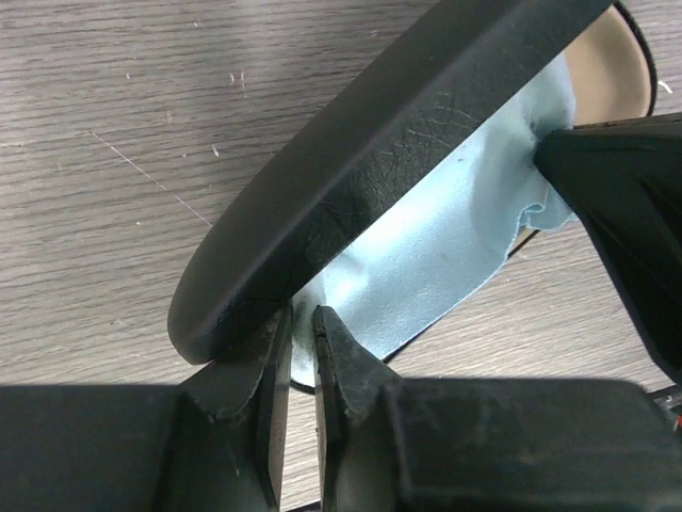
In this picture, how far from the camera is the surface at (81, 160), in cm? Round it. 13 centimeters
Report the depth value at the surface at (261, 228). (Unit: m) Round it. 0.09 meters
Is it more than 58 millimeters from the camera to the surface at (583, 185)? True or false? True
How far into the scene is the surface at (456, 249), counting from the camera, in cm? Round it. 16 centimeters
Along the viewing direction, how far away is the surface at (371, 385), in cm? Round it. 8 centimeters
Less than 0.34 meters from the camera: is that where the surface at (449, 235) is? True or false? True
